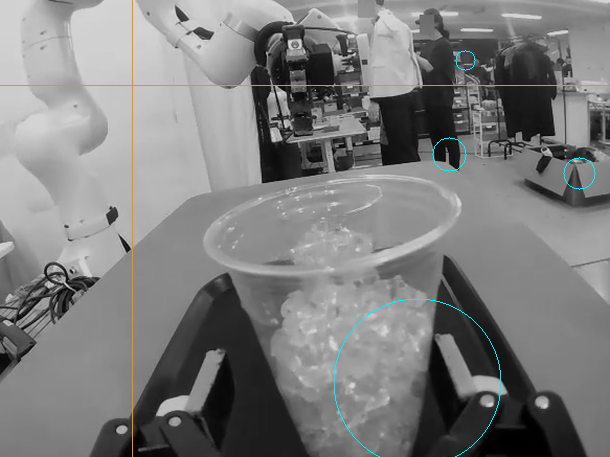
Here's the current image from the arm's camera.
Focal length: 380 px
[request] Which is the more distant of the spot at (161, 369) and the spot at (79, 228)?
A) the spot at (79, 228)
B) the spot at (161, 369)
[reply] A) the spot at (79, 228)
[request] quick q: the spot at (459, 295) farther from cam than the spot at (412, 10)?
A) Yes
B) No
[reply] B) No
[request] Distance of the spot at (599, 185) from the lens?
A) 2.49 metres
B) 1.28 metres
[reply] A) 2.49 metres
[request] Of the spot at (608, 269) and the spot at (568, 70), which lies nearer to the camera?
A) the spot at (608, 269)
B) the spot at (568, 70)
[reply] A) the spot at (608, 269)
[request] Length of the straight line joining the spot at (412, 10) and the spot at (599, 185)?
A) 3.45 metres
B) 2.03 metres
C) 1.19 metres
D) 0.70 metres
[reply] A) 3.45 metres
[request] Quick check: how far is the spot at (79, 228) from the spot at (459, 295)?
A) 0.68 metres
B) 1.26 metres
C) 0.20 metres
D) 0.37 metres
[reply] A) 0.68 metres
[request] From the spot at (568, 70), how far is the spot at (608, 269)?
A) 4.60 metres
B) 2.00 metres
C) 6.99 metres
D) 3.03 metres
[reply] A) 4.60 metres
